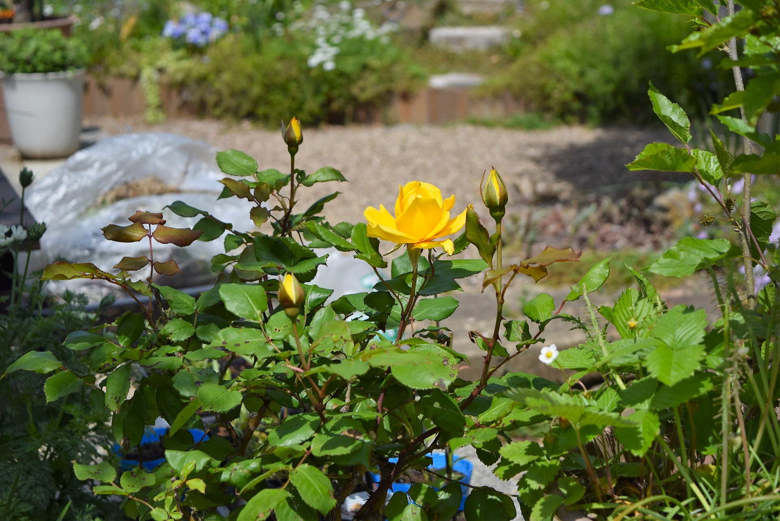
Q: Please compute the straight-line distance between the blue plastic container seen at 438,464 and the yellow rose flower seen at 417,218.
A: 43.3 cm
B: 126.7 cm
C: 74.1 cm
A: A: 43.3 cm
Q: Work out which of the blue plastic container seen at 438,464 and the yellow rose flower seen at 417,218 is closer to the camera.
A: the blue plastic container
B: the yellow rose flower
A: B: the yellow rose flower
Q: How much distance separates the camera from the spot at 136,418?
A: 25.8 cm
B: 104.7 cm
C: 51.9 cm
A: B: 104.7 cm
Q: What distance is the spot at 678,340 from the camera at?
A: 169.7 cm
B: 96.4 cm
C: 298.6 cm
D: 54.8 cm
A: B: 96.4 cm
Q: Can you tell how far the spot at 388,284 is from the camera?
A: 231.2 cm
B: 155.2 cm
C: 104.2 cm
A: C: 104.2 cm
